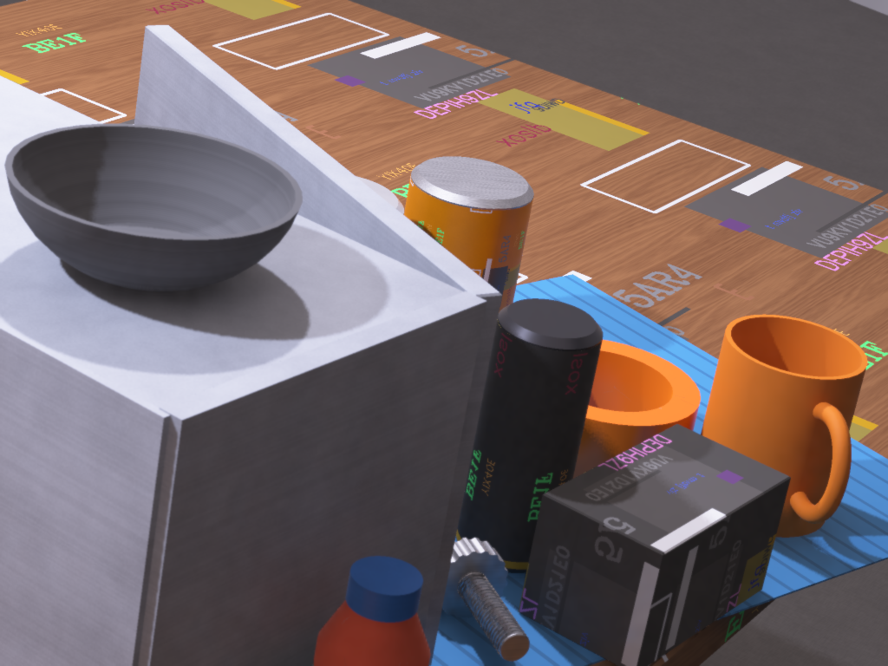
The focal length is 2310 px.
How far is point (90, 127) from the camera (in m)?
0.995
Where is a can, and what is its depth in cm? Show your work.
Position in the image: (528, 421)
Opposite edges: (504, 564), (555, 300)
Size in pixels = √((555 - 504)² + (564 - 300)²) = 269 px
Physical size ≈ 13.6 cm
Distance from the camera = focal length · physical size / size in pixels = 2310 · 13.6 / 269 = 116.8 cm
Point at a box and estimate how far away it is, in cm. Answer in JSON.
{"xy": [652, 545], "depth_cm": 108.7}
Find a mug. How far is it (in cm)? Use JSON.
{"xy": [789, 408], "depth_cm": 122.7}
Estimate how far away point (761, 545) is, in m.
1.180
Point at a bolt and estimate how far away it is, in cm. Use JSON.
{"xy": [483, 596], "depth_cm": 110.5}
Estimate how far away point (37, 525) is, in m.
0.908
